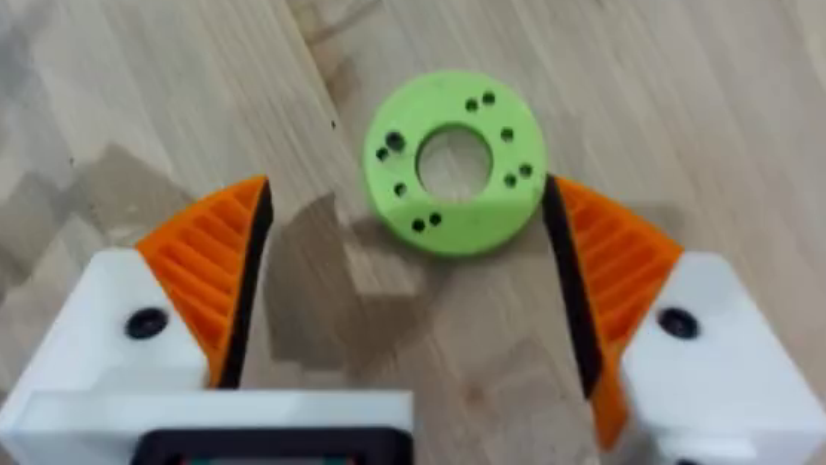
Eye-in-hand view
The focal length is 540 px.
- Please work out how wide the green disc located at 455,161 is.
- roughly 8.7 centimetres
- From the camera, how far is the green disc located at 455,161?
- About 27.4 centimetres.
